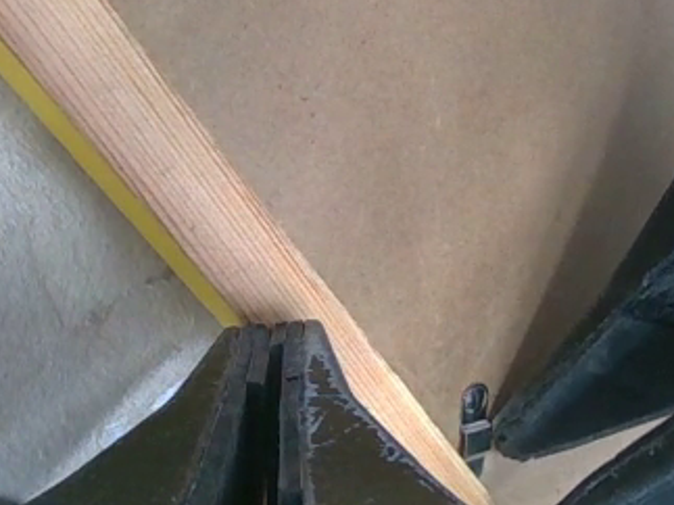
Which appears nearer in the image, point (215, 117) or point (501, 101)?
point (215, 117)

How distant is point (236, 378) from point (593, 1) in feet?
0.387

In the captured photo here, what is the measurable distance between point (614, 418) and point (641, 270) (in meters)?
0.038

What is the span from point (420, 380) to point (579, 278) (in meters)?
0.047

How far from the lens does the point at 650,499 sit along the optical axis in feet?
0.511

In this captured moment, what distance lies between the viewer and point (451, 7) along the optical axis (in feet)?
0.542

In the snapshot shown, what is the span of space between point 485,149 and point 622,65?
4.2 centimetres

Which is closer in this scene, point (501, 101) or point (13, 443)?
point (13, 443)

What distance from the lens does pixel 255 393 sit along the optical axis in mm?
112

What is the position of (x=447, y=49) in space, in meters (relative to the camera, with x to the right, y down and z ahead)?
(0.021, -0.038, 0.167)

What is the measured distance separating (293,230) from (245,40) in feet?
0.112

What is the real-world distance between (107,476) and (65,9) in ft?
0.225

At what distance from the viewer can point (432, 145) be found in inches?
6.70

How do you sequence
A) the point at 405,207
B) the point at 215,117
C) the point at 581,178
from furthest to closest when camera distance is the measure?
the point at 581,178
the point at 405,207
the point at 215,117

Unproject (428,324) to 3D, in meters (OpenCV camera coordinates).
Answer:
(0.018, 0.014, 0.180)

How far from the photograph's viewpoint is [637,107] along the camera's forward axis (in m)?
0.200

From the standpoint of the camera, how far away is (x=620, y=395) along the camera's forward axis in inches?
7.36

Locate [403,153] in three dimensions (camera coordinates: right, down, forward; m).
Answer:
(0.012, -0.019, 0.167)

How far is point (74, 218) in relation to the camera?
0.473 ft

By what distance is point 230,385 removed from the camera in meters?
0.112

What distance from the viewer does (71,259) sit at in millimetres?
146

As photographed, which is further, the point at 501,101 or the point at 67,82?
the point at 501,101

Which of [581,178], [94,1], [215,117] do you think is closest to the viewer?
[94,1]
